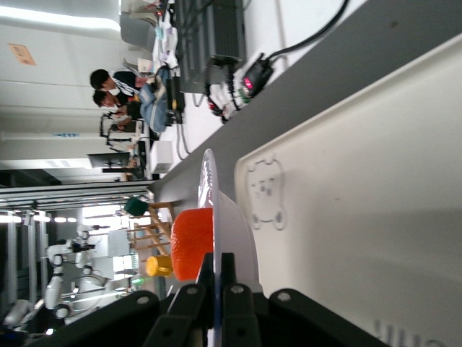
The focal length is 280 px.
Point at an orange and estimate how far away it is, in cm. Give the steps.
Location: (193, 225)
Opposite edges: (191, 209), (191, 278)
Size in the image = 278 - 209 = 69 px
Physical size ≈ 5.3 cm
Depth = focal length * physical size / size in the image = 280 * 5.3 / 69 = 21.5 cm
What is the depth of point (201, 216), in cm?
21.9
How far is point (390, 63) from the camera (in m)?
0.21
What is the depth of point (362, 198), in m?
0.24
